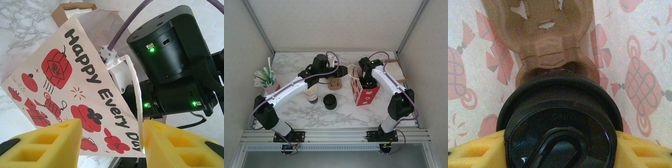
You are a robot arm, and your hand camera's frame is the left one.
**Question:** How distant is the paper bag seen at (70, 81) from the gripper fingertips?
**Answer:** The fingertips are 4.0 in from the paper bag seen at (70, 81).

